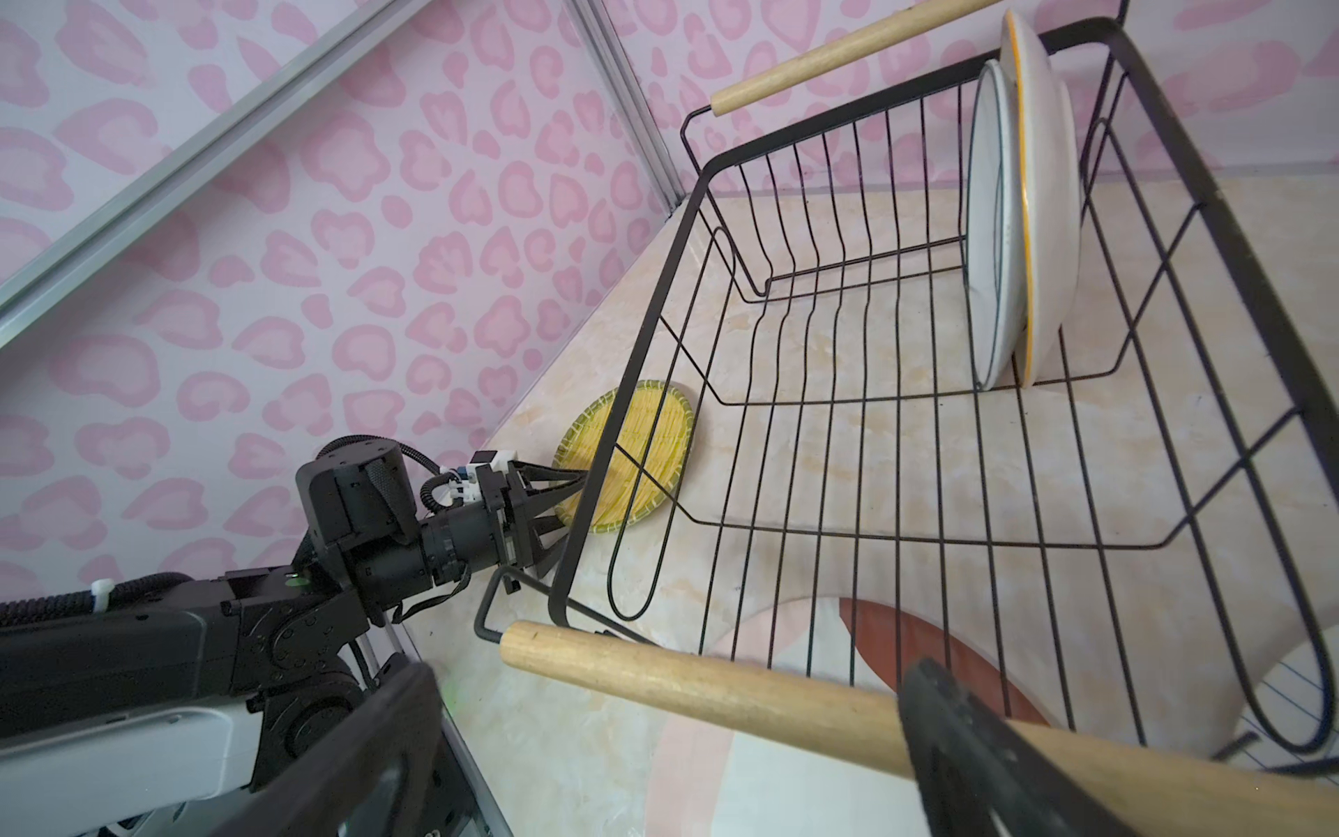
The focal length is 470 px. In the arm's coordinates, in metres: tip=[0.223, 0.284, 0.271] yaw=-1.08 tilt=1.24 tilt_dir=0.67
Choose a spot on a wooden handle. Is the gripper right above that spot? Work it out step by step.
Wooden handle: at (1174, 794)
Going straight down, the gripper lands at: (769, 746)
Error right in the picture ~ 0.085 m
Error up in the picture ~ -0.016 m
Picture right, in the arm's axes = (cos(yaw), sin(yaw)) = (cos(-1.08), sin(-1.08)) = (0.471, -0.882)
Picture up, in the arm's axes = (-sin(yaw), cos(yaw)) = (0.882, 0.471)
Move = error right * picture right + error up * picture up = 0.085 * (0.471, -0.882) + (-0.016) * (0.882, 0.471) = (0.026, -0.083) m
Target = tip + move = (0.223, 0.284) + (0.026, -0.083) = (0.249, 0.201) m
Length of the move = sqrt(0.026**2 + (-0.083)**2) = 0.087 m
Lined up (within 0.02 m)? 0.087 >= 0.02, so no
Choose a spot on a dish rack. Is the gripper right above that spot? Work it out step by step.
Dish rack: at (1095, 518)
Going straight down, the gripper lands at: (769, 746)
Error right in the picture ~ 0.171 m
Error up in the picture ~ 0.124 m
Picture right, in the arm's axes = (cos(yaw), sin(yaw)) = (cos(-1.08), sin(-1.08)) = (0.471, -0.882)
Picture up, in the arm's axes = (-sin(yaw), cos(yaw)) = (0.882, 0.471)
Move = error right * picture right + error up * picture up = 0.171 * (0.471, -0.882) + 0.124 * (0.882, 0.471) = (0.190, -0.092) m
Target = tip + move = (0.223, 0.284) + (0.190, -0.092) = (0.413, 0.192) m
Length of the move = sqrt(0.190**2 + (-0.092)**2) = 0.211 m
Lined up (within 0.02 m)? 0.211 >= 0.02, so no
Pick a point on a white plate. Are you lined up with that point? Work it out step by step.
White plate: at (1048, 152)
Going straight down, the gripper lands at: (769, 746)
Error right in the picture ~ 0.177 m
Error up in the picture ~ 0.221 m
Picture right, in the arm's axes = (cos(yaw), sin(yaw)) = (cos(-1.08), sin(-1.08)) = (0.471, -0.882)
Picture up, in the arm's axes = (-sin(yaw), cos(yaw)) = (0.882, 0.471)
Move = error right * picture right + error up * picture up = 0.177 * (0.471, -0.882) + 0.221 * (0.882, 0.471) = (0.278, -0.052) m
Target = tip + move = (0.223, 0.284) + (0.278, -0.052) = (0.501, 0.232) m
Length of the move = sqrt(0.278**2 + (-0.052)**2) = 0.283 m
Lined up (within 0.02 m)? 0.283 >= 0.02, so no
